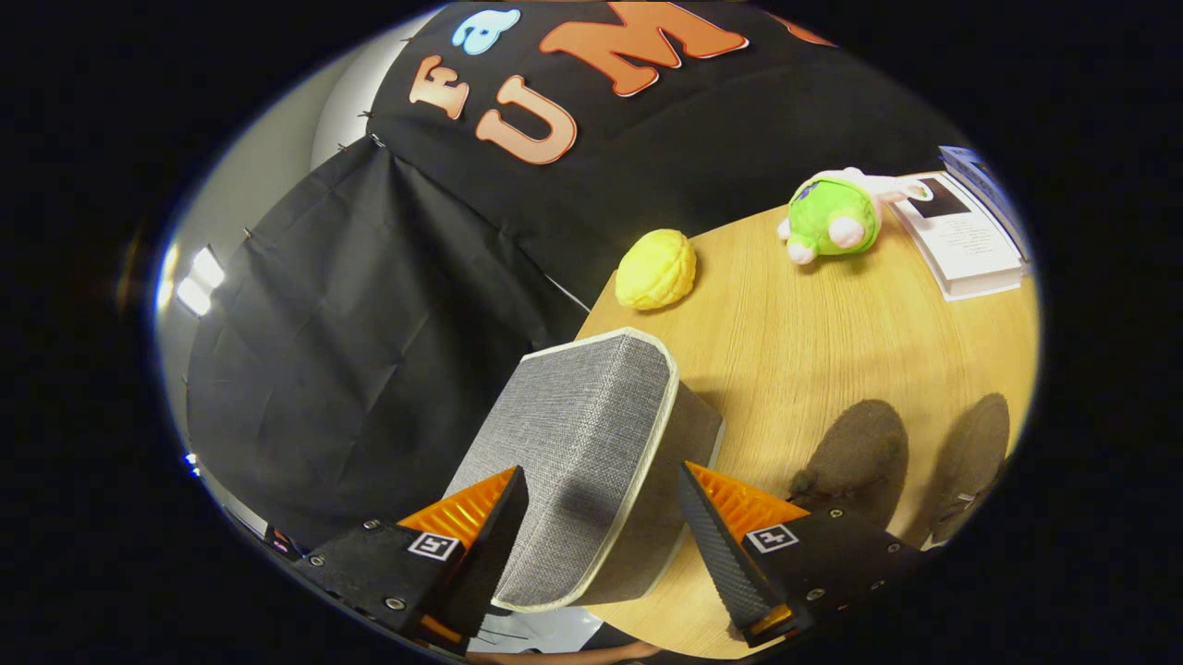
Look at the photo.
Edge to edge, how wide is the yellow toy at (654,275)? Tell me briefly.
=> The yellow toy at (654,275) has a width of 13 centimetres.
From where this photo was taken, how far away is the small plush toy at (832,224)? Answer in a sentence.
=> The distance between the lens and the small plush toy at (832,224) is 22 centimetres.
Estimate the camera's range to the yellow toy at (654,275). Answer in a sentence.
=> Seen from the camera, the yellow toy at (654,275) lies at a depth of 48 centimetres.
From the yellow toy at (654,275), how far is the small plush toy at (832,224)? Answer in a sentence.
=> The 3D distance between the yellow toy at (654,275) and the small plush toy at (832,224) comes to 30 centimetres.
